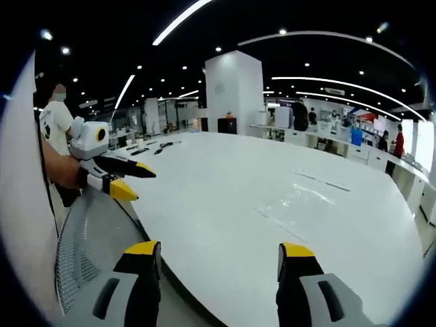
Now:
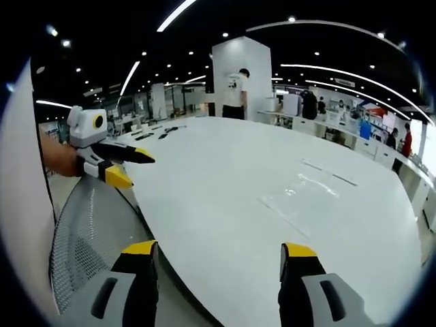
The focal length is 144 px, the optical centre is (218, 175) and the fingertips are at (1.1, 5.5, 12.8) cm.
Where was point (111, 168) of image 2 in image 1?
[115, 181]
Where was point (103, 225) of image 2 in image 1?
[105, 237]
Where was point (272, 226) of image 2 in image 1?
[270, 233]
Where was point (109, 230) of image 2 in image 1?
[112, 241]
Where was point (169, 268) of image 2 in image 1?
[170, 273]
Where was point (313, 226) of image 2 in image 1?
[309, 231]
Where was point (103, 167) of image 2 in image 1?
[108, 180]
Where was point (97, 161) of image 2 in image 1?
[100, 174]
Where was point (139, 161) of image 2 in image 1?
[141, 175]
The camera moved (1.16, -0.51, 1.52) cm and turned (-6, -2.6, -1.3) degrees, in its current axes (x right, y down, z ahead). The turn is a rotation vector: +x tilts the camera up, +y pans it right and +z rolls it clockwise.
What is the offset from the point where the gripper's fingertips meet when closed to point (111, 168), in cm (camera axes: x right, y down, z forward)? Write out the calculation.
Match in image 1: (115, 181)
Lens distortion: too large to triangulate
Depth: about 17.2 cm
Right of the camera: about -16.1 cm
Down from the camera: about -1.1 cm
Offset = (right, down, depth) - fingertips = (-16.1, -1.1, 17.2) - (1.1, 5.5, 12.8) = (-17.2, -6.6, 4.4) cm
Is that point where the fingertips would close? no
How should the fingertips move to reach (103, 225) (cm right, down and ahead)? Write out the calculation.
Match in image 1: (105, 237)
Lens distortion: too large to triangulate
Depth: about 17.2 cm
Right of the camera: about -19.3 cm
Down from the camera: about 8.4 cm
Offset = (right, down, depth) - fingertips = (-19.3, 8.4, 17.2) - (1.1, 5.5, 12.8) = (-20.4, 2.9, 4.4) cm
Is that point where the fingertips would close? no
